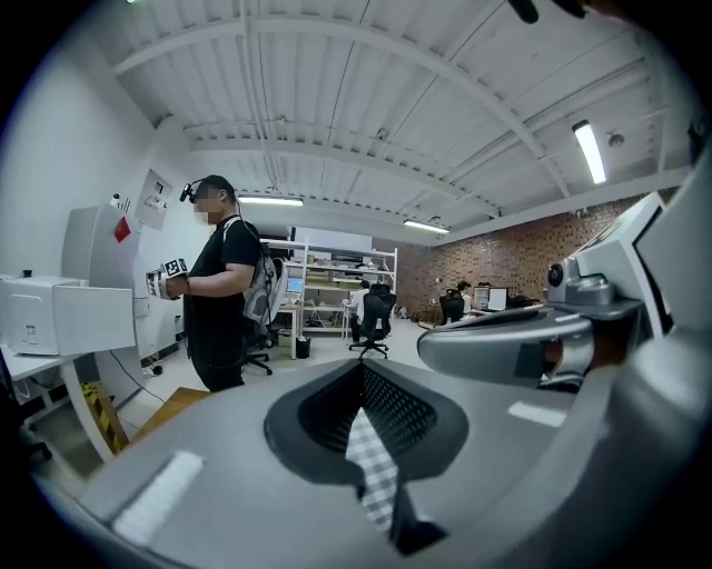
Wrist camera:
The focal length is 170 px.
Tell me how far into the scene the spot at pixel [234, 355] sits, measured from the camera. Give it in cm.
Somewhere near 63.7 cm.
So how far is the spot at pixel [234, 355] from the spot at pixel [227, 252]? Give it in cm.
Looks like 46.3 cm.
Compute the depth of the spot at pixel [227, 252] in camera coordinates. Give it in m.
About 0.590 m.
